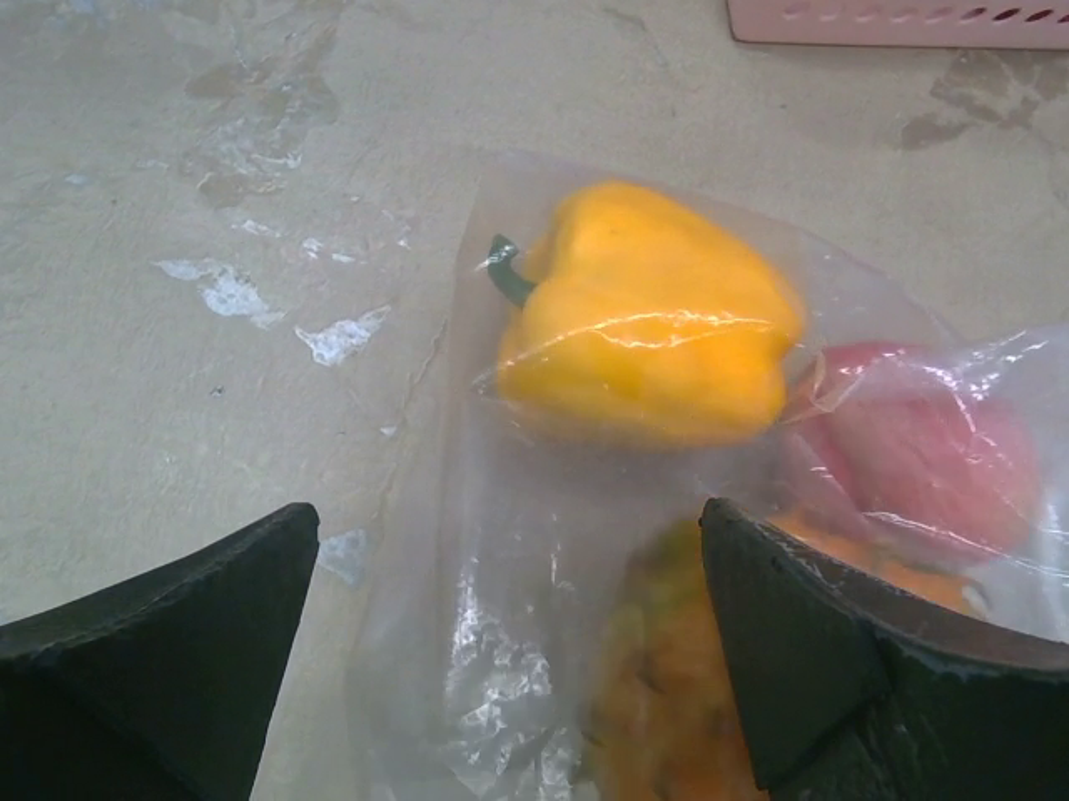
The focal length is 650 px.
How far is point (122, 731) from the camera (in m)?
0.078
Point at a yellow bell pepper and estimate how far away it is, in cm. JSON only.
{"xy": [652, 332], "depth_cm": 17.3}
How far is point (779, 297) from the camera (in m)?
0.185
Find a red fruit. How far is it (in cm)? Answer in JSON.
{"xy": [904, 459], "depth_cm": 21.0}
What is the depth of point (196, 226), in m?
0.210
